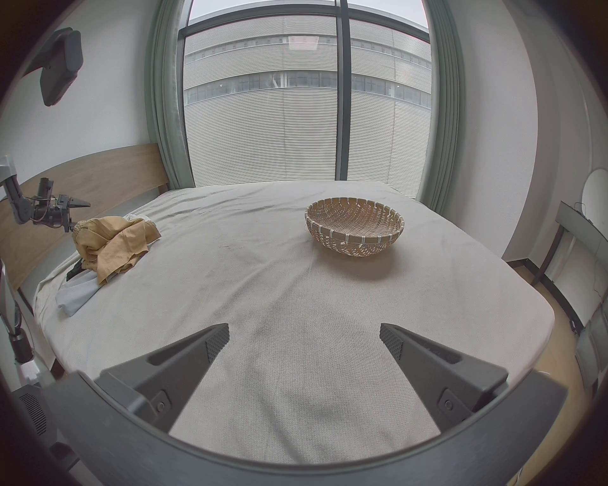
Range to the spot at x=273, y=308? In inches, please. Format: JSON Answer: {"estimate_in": 10.7}
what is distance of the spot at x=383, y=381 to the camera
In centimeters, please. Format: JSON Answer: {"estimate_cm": 15.7}
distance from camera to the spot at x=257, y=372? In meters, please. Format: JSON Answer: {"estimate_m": 0.178}
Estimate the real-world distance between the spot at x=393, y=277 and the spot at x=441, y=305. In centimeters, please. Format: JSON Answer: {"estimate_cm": 11.9}
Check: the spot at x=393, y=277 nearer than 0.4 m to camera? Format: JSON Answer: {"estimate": true}
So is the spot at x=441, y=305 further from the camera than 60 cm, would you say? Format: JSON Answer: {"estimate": false}
